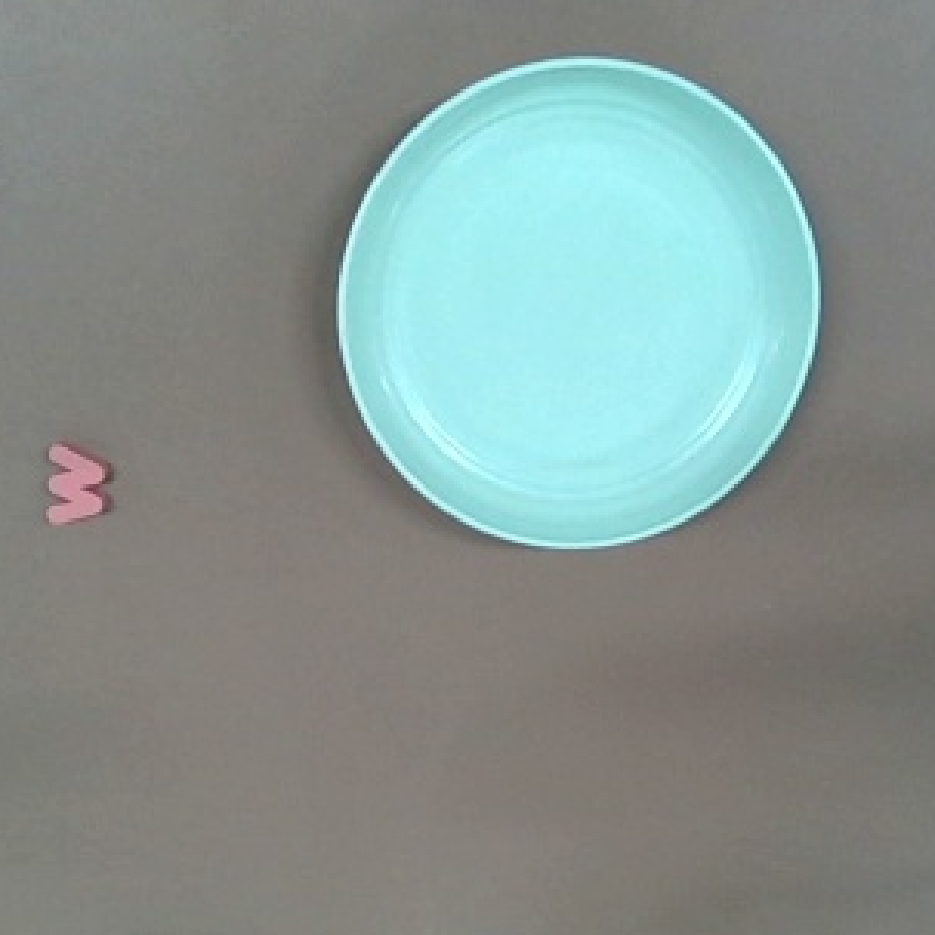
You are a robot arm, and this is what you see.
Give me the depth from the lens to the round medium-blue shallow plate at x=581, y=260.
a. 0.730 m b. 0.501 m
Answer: b.
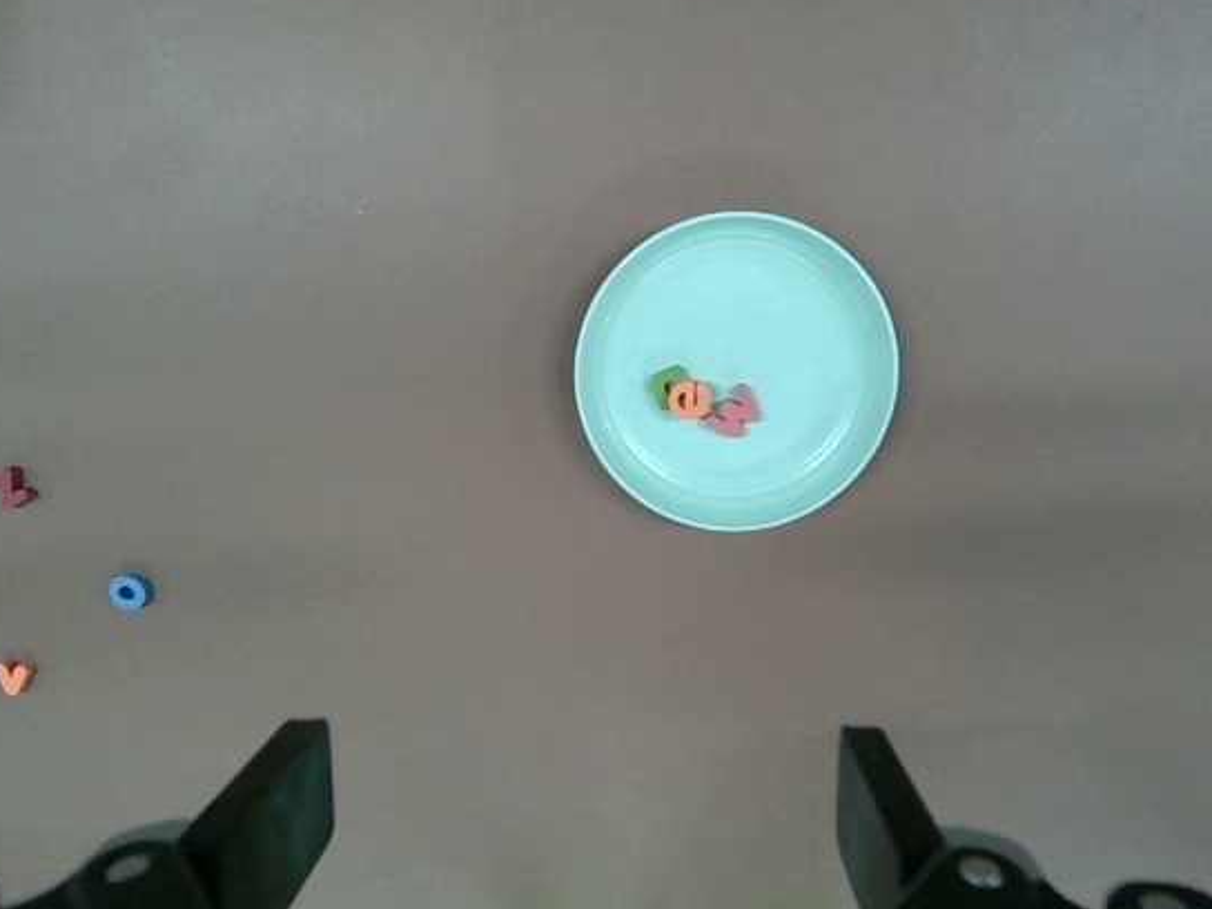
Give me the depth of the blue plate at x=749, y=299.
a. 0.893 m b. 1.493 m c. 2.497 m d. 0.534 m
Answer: d.
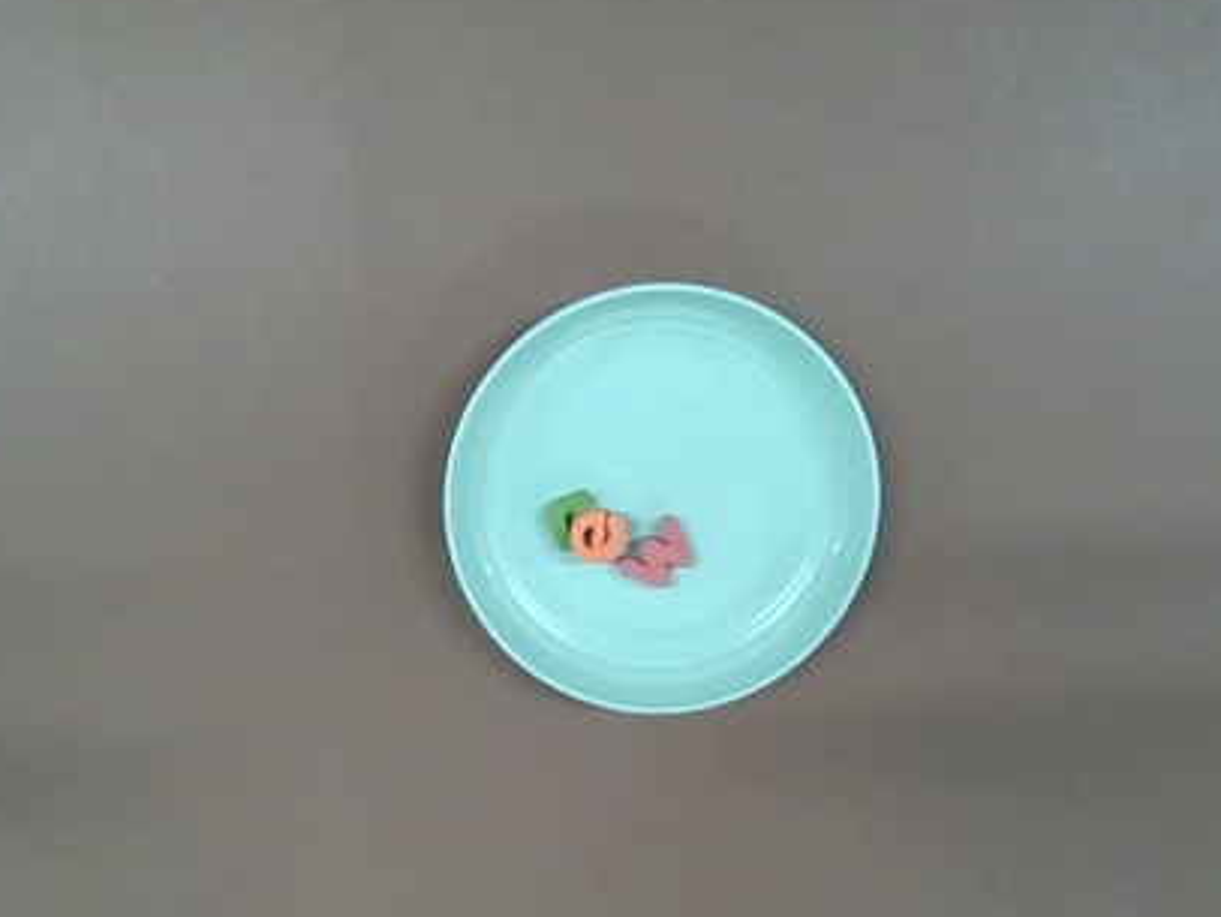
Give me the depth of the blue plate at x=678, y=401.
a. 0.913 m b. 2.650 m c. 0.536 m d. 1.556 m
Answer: c.
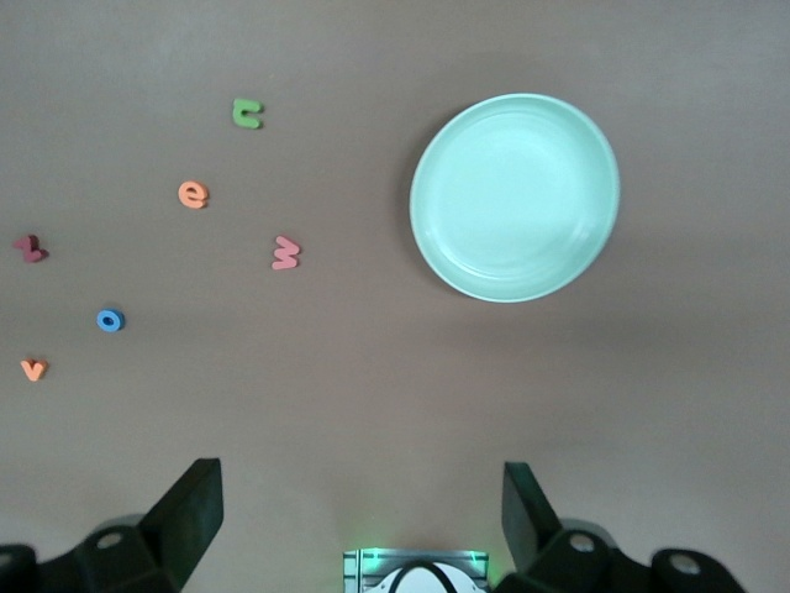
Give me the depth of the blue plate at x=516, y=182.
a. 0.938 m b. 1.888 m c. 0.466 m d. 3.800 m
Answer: c.
